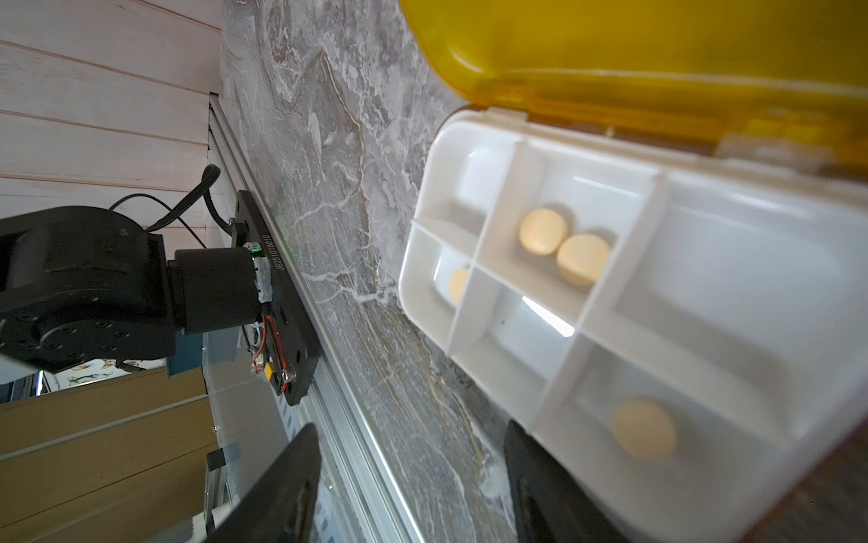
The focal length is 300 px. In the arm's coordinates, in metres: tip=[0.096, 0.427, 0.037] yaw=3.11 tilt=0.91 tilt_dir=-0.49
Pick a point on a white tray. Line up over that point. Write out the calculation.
White tray: at (719, 321)
Spot straight below the gripper: (468, 411)
Error right in the image ≈ 0.062 m
Error up in the image ≈ 0.045 m
Image right, in the arm's axes = (cos(yaw), sin(yaw)) = (cos(3.11), sin(3.11)) = (-1.000, 0.032)
Image up, in the arm's axes = (-sin(yaw), cos(yaw)) = (-0.032, -1.000)
Move = error right * image right + error up * image up = 0.062 * (-1.000, 0.032) + 0.045 * (-0.032, -1.000) = (-0.063, -0.043) m
Target = tip + move = (0.096, 0.427) + (-0.063, -0.043) = (0.033, 0.384) m
Length of the move = sqrt((-0.063)^2 + (-0.043)^2) = 0.076 m
Already lined up (within 0.02 m)? 0.076 >= 0.02, so no
